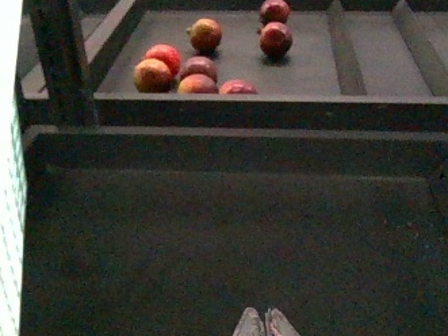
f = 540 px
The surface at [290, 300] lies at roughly 64.3 cm from the camera.
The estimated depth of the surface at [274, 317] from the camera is 9.5 cm.
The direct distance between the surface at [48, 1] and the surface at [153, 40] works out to 56.7 cm.
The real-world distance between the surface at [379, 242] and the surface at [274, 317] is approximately 67.3 cm.
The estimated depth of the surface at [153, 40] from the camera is 135.3 cm.
